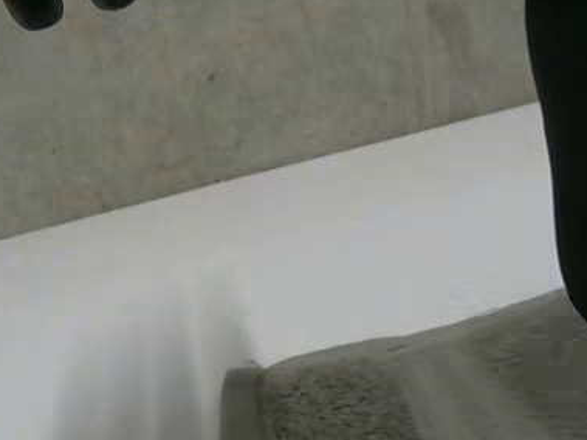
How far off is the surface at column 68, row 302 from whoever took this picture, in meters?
around 0.420 meters

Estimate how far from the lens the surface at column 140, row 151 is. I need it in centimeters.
around 56.7 centimeters

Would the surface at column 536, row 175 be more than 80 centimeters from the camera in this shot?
no

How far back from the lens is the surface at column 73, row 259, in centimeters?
around 48.9 centimeters

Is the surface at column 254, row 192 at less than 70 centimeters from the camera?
yes

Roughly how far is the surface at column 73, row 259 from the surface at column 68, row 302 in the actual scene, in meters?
around 0.077 meters

